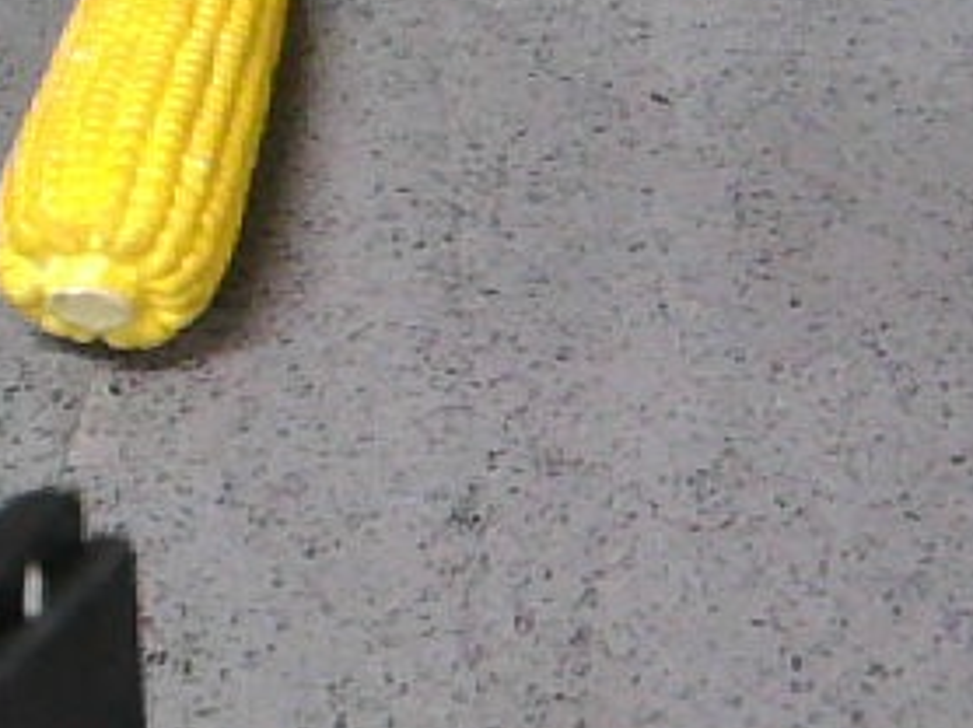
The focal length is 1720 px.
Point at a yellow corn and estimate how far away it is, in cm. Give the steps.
Position in the image: (117, 204)
Edge pixels: (61, 41), (264, 109)
Apparent size = √((264 - 61)² + (109 - 41)²) = 214 px
True size ≈ 4.7 cm
Depth = focal length · true size / apparent size = 1720 · 4.7 / 214 = 37.8 cm
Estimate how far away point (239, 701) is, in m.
0.323
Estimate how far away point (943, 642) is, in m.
0.334
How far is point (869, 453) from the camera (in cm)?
36.6
